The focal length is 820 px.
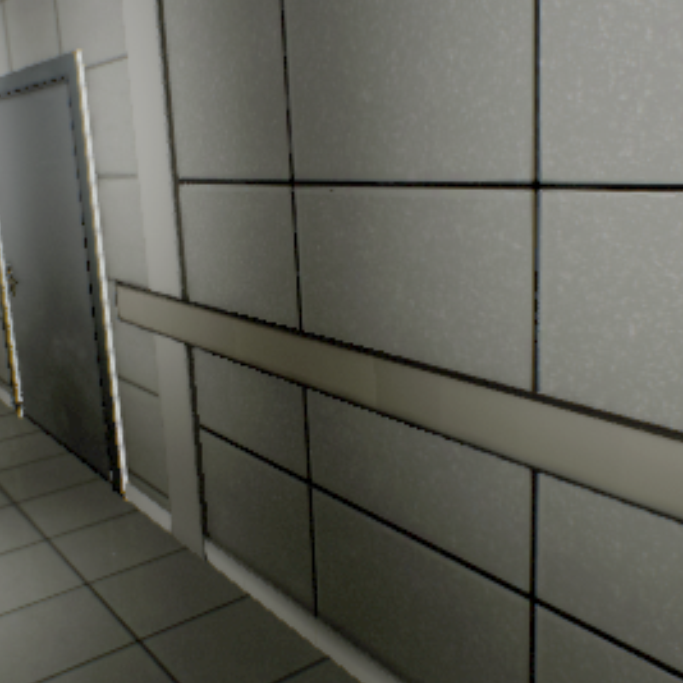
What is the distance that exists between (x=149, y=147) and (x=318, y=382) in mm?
1317

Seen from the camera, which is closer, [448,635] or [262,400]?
[448,635]

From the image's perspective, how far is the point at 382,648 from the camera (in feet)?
8.64

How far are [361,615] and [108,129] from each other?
7.49ft

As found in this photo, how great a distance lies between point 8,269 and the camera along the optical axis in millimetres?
5025

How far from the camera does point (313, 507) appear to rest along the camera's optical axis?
279 cm

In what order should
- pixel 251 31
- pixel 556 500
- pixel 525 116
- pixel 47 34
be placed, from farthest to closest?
pixel 47 34 > pixel 251 31 > pixel 556 500 > pixel 525 116

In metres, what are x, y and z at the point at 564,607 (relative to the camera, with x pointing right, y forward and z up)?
(0.51, 2.02, -0.62)

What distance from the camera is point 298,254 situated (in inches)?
102

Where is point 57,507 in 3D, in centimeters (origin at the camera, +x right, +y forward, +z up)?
(-144, 402, -83)

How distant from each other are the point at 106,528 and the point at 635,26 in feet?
10.3

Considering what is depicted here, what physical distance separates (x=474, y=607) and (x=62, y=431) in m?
3.22

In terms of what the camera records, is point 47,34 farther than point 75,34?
Yes

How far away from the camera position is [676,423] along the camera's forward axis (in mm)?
1696

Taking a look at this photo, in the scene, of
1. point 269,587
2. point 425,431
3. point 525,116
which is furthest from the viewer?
point 269,587

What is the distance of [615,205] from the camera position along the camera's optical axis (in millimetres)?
1699

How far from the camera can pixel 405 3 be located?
2.02 metres

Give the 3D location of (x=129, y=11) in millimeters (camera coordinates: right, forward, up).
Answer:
(-847, 3107, 1306)

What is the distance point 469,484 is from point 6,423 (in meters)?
4.03

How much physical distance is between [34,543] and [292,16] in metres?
2.61

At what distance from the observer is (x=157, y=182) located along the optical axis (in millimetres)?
3191

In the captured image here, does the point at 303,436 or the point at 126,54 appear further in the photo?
the point at 126,54

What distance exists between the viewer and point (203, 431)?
3.34 metres
